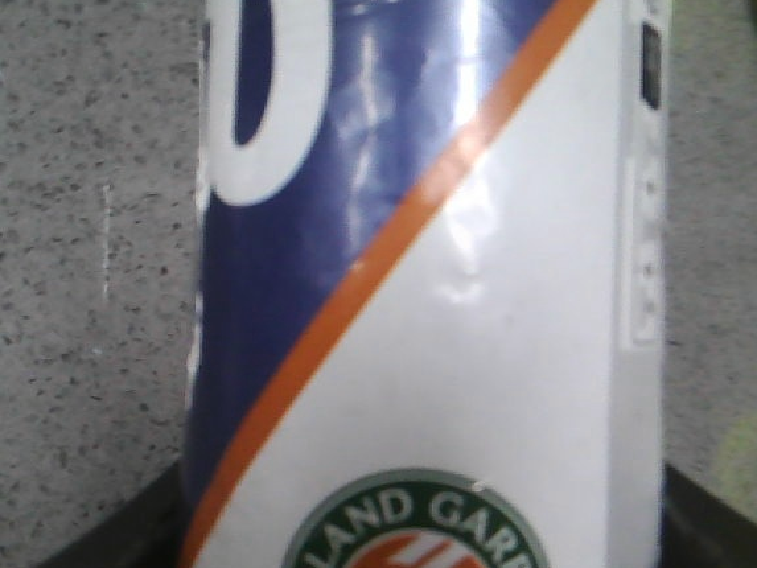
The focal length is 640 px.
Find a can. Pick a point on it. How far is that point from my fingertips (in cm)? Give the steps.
Where the fingertips would meet: pixel (409, 473), depth ~ 11.7 cm
Can: pixel (424, 427), depth ~ 6.2 cm
Ahead = object depth - fingertip depth = 6.2 - 11.7 = -5.5 cm
Right of the fingertips ~ 0.1 cm
Down from the fingertips ~ -1.9 cm
Distance = sqrt(ahead**2 + right**2 + down**2) = sqrt((-5.5)**2 + 0.1**2 + (-1.9)**2) = 5.8 cm
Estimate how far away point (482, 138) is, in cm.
6.2
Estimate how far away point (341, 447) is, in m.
0.062
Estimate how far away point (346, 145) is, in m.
0.062
